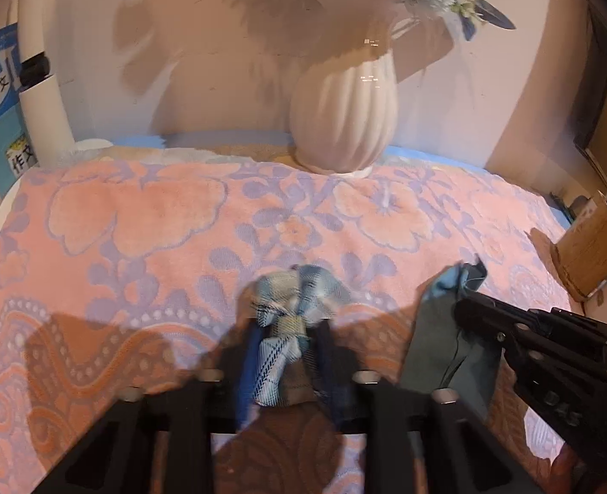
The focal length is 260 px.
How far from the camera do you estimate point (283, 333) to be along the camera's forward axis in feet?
0.355

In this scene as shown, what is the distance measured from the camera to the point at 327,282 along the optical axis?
0.460ft

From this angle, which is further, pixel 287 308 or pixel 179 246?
pixel 179 246

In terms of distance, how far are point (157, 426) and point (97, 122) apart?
0.325 metres

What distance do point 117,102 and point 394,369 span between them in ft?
1.157

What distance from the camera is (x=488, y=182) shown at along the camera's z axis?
0.954 ft

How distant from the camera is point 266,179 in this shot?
7.67 inches

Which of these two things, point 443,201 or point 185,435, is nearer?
point 185,435

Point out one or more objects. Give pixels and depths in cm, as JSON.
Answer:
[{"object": "blanket", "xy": [140, 213], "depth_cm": 15.0}, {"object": "plaid bow", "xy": [290, 323], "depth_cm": 11.1}]

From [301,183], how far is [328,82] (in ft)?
0.266

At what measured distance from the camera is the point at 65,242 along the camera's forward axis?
0.118m

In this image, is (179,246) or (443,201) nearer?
(179,246)

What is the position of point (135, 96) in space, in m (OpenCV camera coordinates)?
(-0.181, -0.169, 0.209)

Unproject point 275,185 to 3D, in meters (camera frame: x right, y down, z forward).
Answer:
(-0.021, -0.046, 0.192)

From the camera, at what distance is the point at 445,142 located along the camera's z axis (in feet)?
1.053

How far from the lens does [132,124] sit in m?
0.233

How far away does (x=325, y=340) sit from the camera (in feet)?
0.326

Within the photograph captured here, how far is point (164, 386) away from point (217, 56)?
0.280m
